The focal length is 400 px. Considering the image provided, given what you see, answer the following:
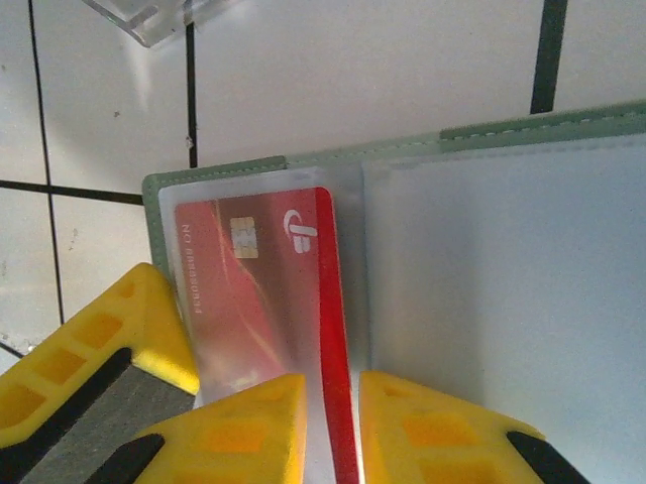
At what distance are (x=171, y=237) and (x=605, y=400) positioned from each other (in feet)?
0.38

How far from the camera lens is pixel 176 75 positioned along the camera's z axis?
129 millimetres

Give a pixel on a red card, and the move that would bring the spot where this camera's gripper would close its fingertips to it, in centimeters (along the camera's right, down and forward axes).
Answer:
(252,282), offset (-2.1, -2.5, 1.3)

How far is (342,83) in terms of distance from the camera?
3.87 inches

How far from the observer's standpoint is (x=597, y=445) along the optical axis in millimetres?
73

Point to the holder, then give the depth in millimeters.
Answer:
(505, 282), 79 millimeters

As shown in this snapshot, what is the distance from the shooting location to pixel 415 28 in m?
0.09

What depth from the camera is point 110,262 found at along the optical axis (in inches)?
6.53

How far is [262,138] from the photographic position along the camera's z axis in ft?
0.37

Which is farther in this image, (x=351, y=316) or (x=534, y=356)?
(x=351, y=316)

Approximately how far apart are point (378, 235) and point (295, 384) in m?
0.04

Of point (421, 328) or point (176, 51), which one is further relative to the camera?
point (176, 51)

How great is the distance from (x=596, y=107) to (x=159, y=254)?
0.13 m

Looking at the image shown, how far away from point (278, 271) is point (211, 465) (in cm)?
5.1

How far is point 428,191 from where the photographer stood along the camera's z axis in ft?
0.28

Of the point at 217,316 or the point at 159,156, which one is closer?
the point at 217,316

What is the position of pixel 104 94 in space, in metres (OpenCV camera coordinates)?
(-0.083, -0.058, 0.151)

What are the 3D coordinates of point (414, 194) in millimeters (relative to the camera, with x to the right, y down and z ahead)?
(20, -11, 87)

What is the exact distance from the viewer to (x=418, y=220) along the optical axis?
3.41 inches
